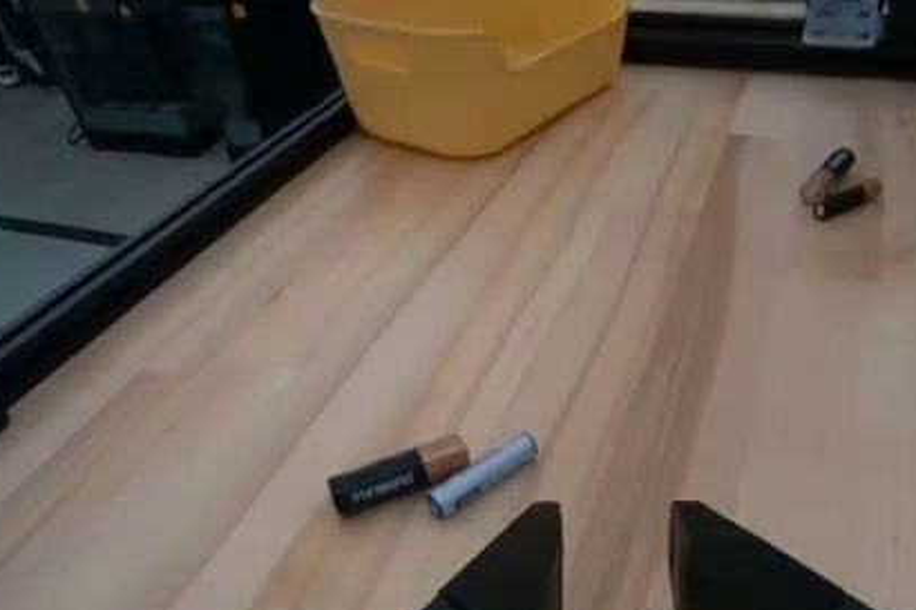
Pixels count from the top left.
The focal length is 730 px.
**Looking at the image, are the gripper's fingertips to the left or to the right of the fat black-and-copper cylindrical battery @ column 412, row 470?**
right

**As pictured, are the gripper fingers to the right or the left of the small battery @ column 510, row 456?**
right

